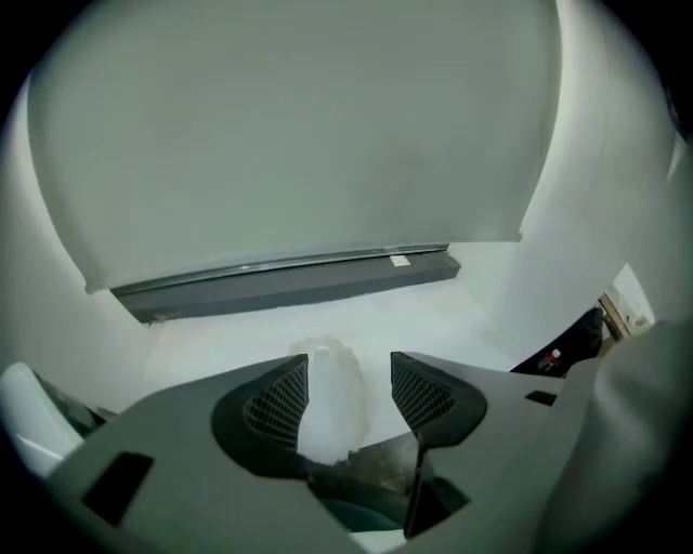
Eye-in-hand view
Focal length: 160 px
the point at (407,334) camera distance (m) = 0.283
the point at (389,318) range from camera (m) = 0.307
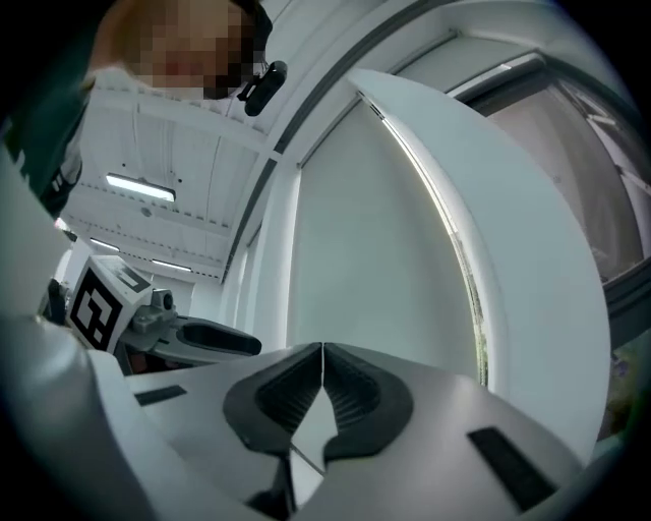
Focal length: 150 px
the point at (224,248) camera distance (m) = 2.708
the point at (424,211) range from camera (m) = 0.324
